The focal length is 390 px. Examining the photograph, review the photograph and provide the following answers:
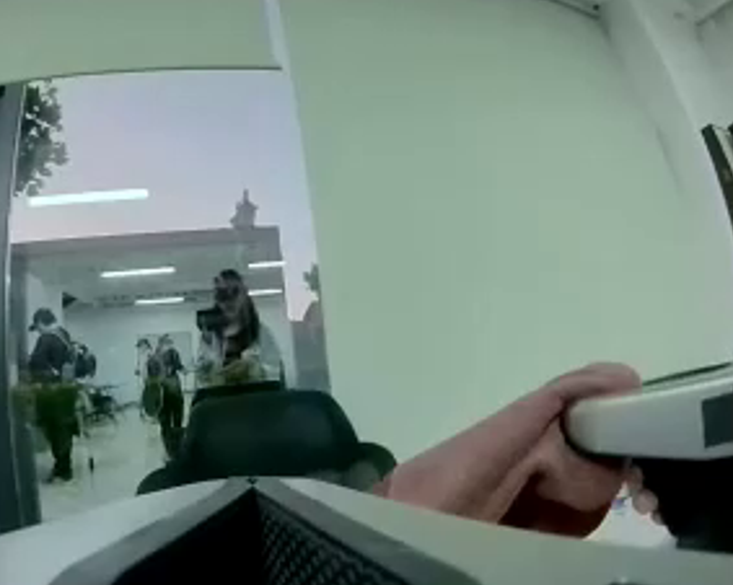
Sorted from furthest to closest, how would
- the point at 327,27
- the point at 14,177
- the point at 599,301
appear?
the point at 599,301 → the point at 327,27 → the point at 14,177

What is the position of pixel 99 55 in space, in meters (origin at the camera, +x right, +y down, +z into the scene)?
(-0.695, -0.677, 0.803)

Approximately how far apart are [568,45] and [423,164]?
1.167 meters

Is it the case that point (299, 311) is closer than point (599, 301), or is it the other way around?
point (299, 311)

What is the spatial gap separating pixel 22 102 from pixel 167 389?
0.923 meters

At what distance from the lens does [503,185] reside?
1.222m

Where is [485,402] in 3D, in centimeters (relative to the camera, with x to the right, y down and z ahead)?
(32.6, 29.1, 105.9)

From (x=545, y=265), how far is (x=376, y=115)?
681 millimetres

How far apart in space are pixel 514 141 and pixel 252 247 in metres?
0.938

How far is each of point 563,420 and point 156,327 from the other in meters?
0.903

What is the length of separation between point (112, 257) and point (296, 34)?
85.7 cm

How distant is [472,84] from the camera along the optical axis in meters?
1.270

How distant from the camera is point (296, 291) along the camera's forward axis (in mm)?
976

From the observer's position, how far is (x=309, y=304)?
0.981m

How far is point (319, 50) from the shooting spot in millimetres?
1065

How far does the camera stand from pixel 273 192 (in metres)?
0.979

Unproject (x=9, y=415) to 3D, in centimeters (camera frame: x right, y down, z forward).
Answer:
(-87.0, 32.7, 68.3)

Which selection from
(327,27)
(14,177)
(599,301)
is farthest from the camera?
(599,301)

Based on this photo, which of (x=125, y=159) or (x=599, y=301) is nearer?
(x=125, y=159)

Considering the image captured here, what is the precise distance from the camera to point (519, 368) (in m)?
1.124

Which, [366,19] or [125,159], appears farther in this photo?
[366,19]

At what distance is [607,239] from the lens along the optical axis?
54.60 inches

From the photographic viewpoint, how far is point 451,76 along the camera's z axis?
1.241 m
